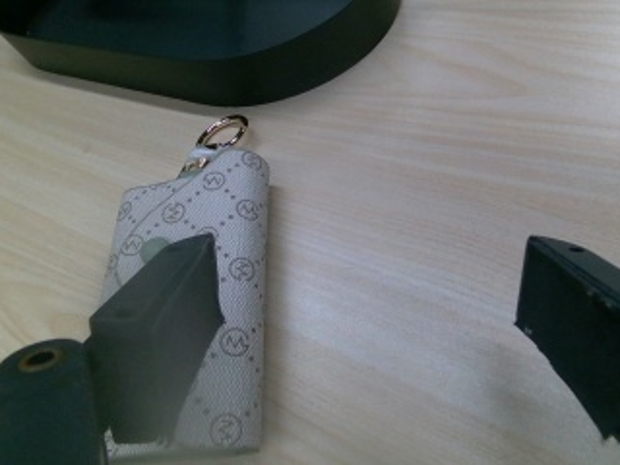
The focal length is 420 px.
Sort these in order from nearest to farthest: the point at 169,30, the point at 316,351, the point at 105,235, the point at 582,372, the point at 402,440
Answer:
the point at 582,372, the point at 402,440, the point at 316,351, the point at 105,235, the point at 169,30

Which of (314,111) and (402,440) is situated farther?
(314,111)

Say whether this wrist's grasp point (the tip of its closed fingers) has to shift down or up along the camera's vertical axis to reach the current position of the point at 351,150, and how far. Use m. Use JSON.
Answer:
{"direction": "up", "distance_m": 0.042}

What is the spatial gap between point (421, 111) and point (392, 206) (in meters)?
0.050

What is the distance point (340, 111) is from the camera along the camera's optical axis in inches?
7.73

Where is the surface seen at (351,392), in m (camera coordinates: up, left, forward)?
(-0.051, -0.013, 0.134)

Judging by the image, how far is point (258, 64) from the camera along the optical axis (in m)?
0.193

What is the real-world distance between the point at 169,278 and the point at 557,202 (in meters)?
0.134

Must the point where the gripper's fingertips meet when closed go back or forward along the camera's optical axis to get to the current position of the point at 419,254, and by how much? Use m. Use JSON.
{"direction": "forward", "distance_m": 0.039}

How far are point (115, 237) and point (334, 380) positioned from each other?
0.101 metres

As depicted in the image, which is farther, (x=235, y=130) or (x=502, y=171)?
(x=235, y=130)

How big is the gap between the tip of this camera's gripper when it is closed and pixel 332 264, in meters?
0.048

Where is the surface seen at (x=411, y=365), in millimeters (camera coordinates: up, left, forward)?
(-42, -33, 133)

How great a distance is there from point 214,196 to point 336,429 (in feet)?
0.294

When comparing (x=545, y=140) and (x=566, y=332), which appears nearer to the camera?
(x=566, y=332)

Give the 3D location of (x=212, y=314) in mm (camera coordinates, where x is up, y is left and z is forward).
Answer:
(-19, 22, 97)

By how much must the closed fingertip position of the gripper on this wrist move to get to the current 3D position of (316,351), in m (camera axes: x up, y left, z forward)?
(-0.034, 0.012, 0.032)

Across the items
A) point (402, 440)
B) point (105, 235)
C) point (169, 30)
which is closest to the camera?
point (402, 440)

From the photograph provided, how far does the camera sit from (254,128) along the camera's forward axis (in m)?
0.206

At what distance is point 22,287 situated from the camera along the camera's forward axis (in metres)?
0.195

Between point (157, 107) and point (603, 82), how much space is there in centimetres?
21.5

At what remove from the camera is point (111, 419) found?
0.069m

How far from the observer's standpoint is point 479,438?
0.118m

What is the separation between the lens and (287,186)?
0.183 meters

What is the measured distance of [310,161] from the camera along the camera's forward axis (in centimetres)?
18.6

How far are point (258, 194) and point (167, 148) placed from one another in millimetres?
80

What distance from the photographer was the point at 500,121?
0.556 ft
